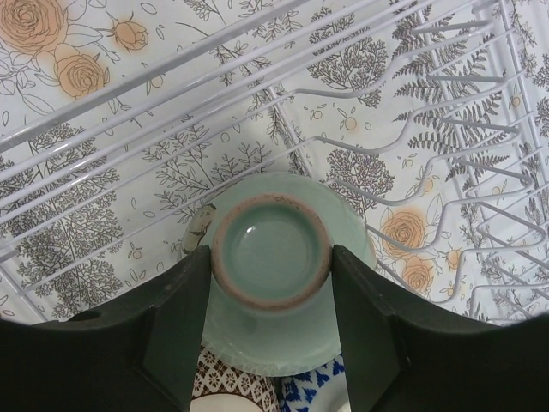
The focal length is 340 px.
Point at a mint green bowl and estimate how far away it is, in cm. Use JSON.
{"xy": [271, 227], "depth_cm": 15.3}
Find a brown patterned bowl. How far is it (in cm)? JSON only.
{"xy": [224, 388], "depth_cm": 17.6}
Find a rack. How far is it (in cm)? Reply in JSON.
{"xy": [515, 133], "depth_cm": 27.2}
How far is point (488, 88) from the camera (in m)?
0.262
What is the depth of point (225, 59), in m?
0.219
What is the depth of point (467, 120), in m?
0.263
